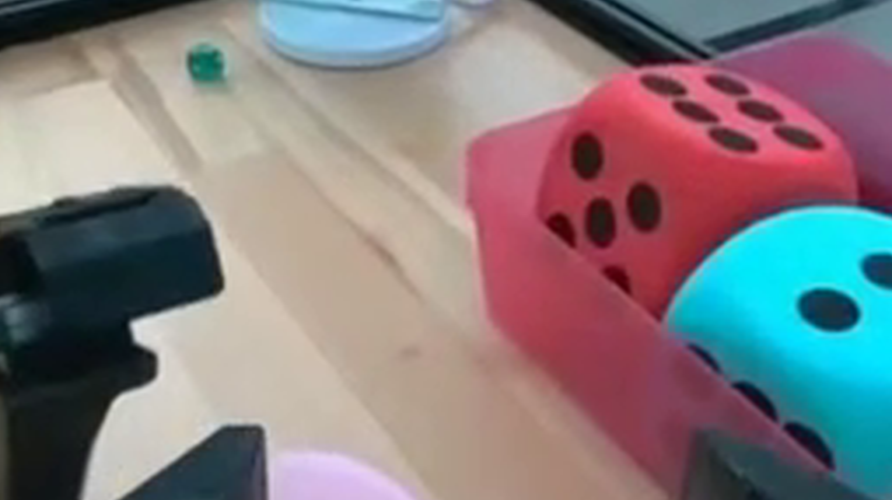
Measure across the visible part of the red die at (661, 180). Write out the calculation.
Real size ≈ 8.8 cm
Endpoints: (562, 239), (794, 102)
Size in the image = √((794 − 562)² + (239 − 102)²) = 269 px
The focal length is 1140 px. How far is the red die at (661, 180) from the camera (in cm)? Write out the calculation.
Depth = focal length × real size / size in the image = 1140 × 8.8 / 269 = 37.3 cm
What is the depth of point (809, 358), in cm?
28.6
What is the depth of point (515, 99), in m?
0.563
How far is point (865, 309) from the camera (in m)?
0.295
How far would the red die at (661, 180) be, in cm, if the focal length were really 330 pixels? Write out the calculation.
Depth = focal length × real size / size in the image = 330 × 8.8 / 269 = 10.8 cm
